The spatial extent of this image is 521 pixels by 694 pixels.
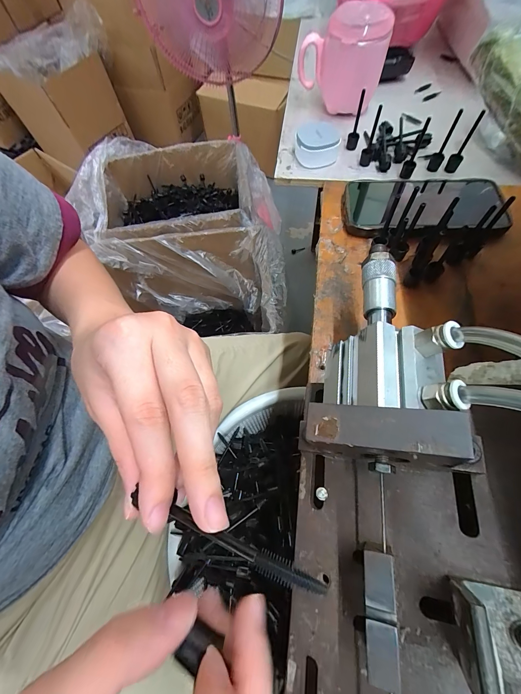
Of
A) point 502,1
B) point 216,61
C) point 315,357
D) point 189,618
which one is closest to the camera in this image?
point 189,618

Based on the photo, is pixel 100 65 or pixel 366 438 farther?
pixel 100 65

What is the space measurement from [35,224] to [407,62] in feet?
1.818

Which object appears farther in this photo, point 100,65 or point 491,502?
point 100,65

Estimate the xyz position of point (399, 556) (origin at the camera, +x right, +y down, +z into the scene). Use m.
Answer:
(0.080, 0.120, 0.163)

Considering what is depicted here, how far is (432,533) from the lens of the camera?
161mm

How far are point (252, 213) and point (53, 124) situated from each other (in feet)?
4.182

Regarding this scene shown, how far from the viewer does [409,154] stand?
1.186 ft

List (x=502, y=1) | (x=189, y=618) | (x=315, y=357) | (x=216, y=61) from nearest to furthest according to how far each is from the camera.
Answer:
(x=189, y=618) < (x=315, y=357) < (x=502, y=1) < (x=216, y=61)

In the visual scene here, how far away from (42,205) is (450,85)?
0.582 m

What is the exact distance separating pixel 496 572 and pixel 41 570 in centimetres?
35.5

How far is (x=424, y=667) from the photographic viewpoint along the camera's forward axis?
0.141m

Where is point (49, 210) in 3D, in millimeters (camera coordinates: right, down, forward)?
(-172, -111, 230)

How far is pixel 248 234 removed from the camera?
0.688 m

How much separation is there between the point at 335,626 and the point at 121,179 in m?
1.193

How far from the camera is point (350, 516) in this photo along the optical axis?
0.179 metres

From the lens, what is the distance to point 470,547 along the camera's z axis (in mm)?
153

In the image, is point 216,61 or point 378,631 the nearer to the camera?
point 378,631

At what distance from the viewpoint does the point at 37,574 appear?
25.9 centimetres

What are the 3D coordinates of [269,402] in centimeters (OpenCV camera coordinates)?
(1.3, 8.5, 43.0)

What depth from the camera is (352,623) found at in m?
0.157

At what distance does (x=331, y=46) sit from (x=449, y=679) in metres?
0.581

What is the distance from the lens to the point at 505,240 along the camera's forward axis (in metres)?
0.302
